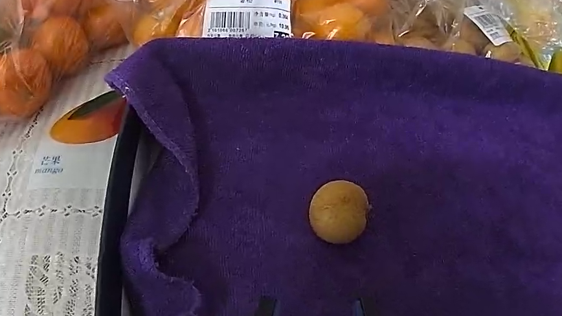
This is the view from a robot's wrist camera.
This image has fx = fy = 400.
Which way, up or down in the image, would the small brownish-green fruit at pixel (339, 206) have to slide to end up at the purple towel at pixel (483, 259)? down
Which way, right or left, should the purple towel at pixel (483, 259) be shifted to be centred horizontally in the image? left
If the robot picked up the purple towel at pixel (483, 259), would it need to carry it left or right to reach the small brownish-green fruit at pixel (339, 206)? left
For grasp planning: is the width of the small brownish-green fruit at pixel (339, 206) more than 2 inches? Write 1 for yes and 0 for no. 0
